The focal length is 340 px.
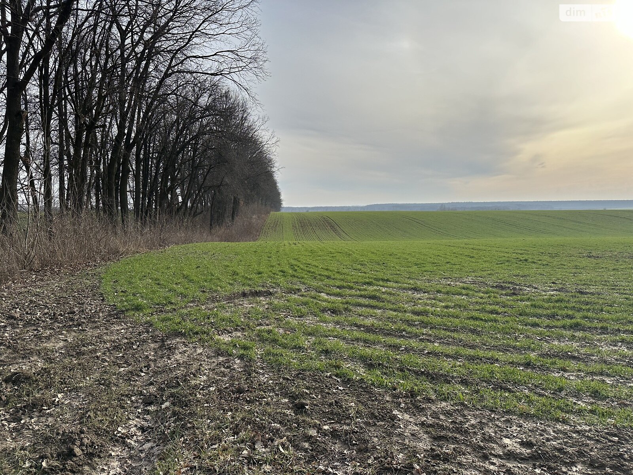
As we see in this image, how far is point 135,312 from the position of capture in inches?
260

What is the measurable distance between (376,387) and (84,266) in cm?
1062

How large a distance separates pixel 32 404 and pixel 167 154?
2619cm

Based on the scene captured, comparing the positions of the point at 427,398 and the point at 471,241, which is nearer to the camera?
the point at 427,398

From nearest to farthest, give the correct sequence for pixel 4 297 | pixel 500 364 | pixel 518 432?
pixel 518 432 → pixel 500 364 → pixel 4 297

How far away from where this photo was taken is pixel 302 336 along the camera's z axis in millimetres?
5586

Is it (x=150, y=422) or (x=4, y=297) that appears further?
(x=4, y=297)

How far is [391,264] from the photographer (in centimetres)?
1369

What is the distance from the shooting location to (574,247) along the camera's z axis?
1931 cm

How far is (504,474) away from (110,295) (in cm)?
791

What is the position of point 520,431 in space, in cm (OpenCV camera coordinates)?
(195, 185, 324)

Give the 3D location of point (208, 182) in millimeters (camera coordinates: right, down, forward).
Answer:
(-10049, -5089, 31469)

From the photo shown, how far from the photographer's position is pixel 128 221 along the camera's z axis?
1681cm

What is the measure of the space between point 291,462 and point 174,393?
5.75 feet

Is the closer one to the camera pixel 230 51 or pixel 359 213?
pixel 230 51

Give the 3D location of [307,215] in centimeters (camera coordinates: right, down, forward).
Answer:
(-175, -451, 6962)

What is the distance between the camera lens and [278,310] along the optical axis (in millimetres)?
7094

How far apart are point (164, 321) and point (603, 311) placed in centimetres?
899

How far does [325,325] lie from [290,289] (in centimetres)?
301

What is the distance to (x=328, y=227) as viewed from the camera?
53000 millimetres

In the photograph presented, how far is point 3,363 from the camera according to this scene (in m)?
4.34

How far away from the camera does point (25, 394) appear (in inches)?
147

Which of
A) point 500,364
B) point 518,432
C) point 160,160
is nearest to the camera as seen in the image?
point 518,432
